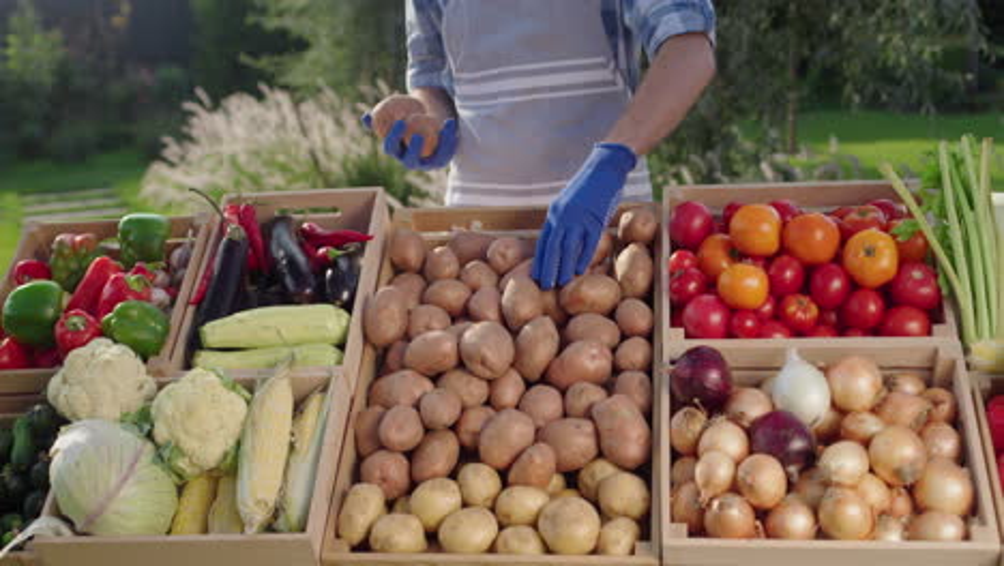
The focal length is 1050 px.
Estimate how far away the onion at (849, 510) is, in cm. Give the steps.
Opposite edges: (816, 515), (875, 515)
Real span ≈ 13.0 cm
Span in pixels = 875 - 816 = 59 px
Distance from the camera = focal length × real span / span in pixels = 1050 × 13.0 / 59 = 231.4 cm
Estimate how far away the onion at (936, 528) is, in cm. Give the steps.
Opposite edges: (907, 527), (965, 529)
Real span ≈ 12.9 cm
Span in pixels = √((965 - 907)² + (529 - 527)²) = 58 px
Distance from the camera = focal length × real span / span in pixels = 1050 × 12.9 / 58 = 233.5 cm
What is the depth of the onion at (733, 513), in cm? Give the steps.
Opposite edges: (703, 516), (755, 516)
Real span ≈ 11.9 cm
Span in pixels = 755 - 703 = 52 px
Distance from the camera = focal length × real span / span in pixels = 1050 × 11.9 / 52 = 240.3 cm
